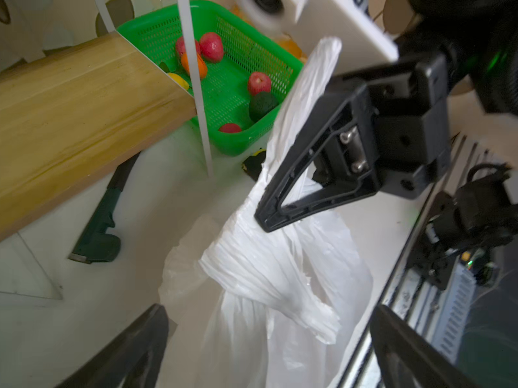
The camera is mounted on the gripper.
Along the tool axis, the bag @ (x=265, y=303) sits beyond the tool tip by 1 inch.
